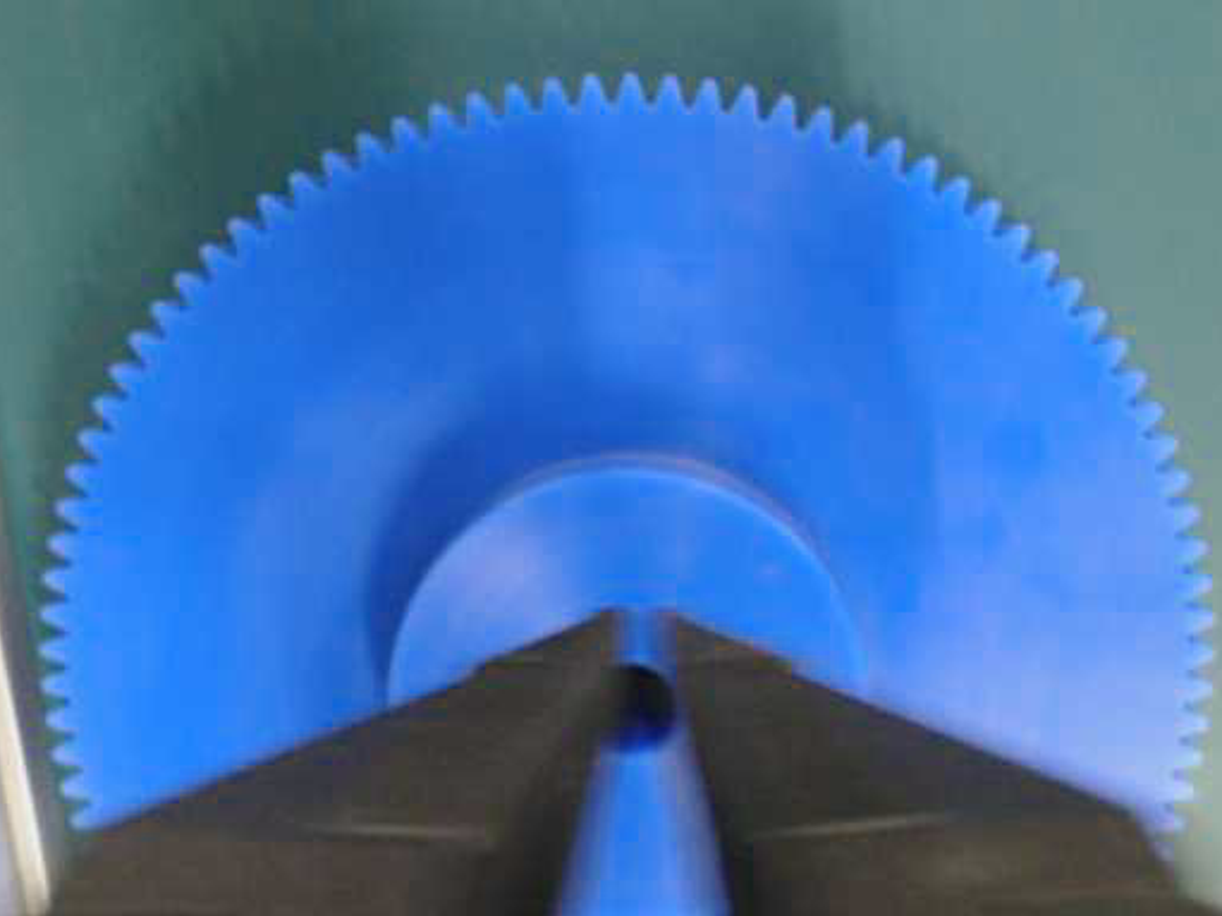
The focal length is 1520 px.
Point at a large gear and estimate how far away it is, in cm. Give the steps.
Position in the image: (563, 357)
Edges: (85, 449), (1171, 454)
Size in the image = √((1171 − 85)² + (454 − 449)²) = 1086 px
Physical size ≈ 13.8 cm
Depth = focal length × physical size / size in the image = 1520 × 13.8 / 1086 = 19.3 cm
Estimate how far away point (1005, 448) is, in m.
0.19
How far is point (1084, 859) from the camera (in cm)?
9.2
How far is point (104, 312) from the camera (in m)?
0.20
